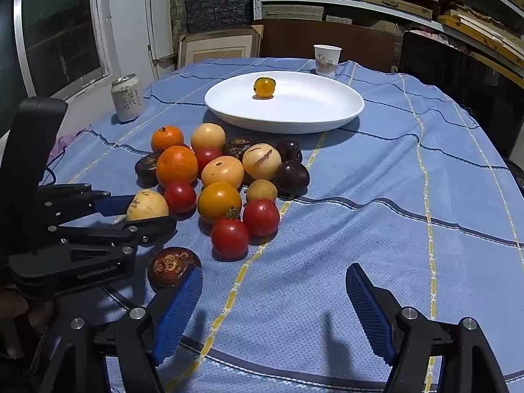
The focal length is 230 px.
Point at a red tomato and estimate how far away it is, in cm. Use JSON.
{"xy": [259, 216], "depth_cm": 17.6}
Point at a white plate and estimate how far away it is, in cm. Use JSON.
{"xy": [307, 103], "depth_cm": 37.0}
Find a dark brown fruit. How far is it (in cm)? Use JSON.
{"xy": [235, 148], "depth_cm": 24.6}
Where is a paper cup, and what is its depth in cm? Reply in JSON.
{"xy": [326, 54], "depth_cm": 47.8}
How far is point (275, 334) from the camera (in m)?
0.133
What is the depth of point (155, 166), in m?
0.231
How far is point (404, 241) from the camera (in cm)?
18.5
